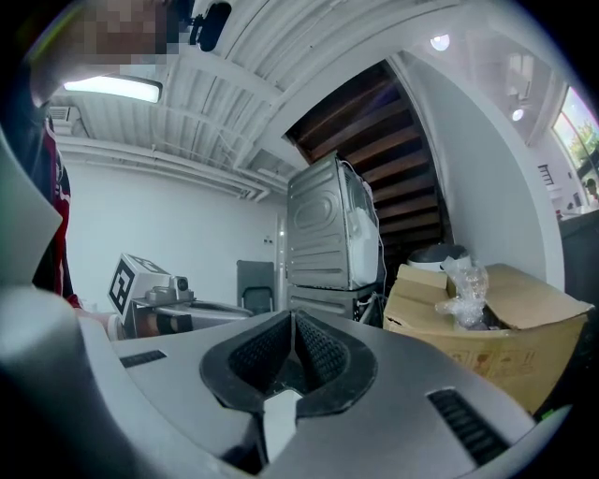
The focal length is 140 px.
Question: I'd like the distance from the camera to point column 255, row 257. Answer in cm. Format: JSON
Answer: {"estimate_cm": 233.6}

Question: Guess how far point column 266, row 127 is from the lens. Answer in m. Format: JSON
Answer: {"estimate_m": 1.289}

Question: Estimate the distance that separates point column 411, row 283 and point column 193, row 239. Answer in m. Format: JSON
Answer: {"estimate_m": 2.338}

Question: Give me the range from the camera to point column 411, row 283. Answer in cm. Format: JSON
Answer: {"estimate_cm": 59.7}

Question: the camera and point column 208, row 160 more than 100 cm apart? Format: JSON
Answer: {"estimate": true}

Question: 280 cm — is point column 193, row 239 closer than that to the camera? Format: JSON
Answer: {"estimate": true}

